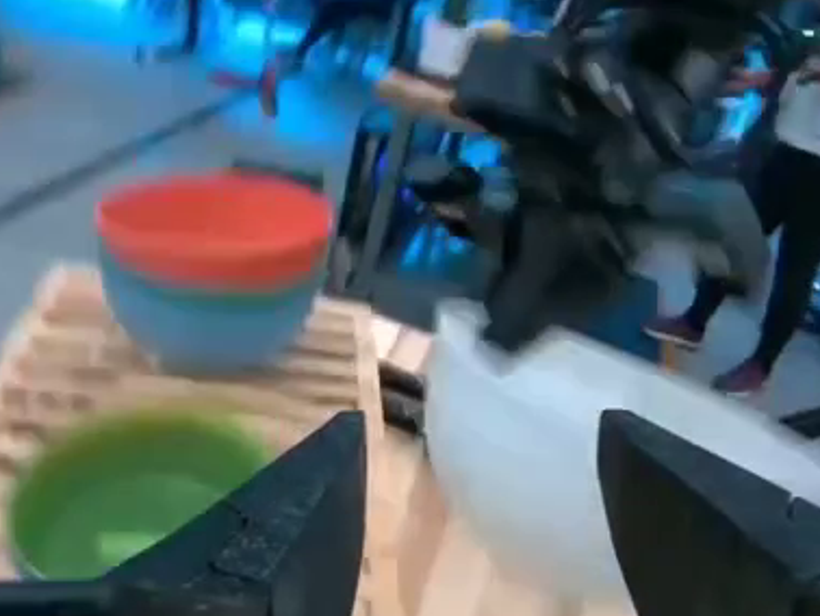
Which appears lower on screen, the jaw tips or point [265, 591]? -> point [265, 591]
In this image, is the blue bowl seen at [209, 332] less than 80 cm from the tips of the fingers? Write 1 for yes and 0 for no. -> 1
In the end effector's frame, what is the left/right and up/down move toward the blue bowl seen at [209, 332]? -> left by 14.0 cm; down by 9.7 cm
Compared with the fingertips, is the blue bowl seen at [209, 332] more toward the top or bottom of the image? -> top
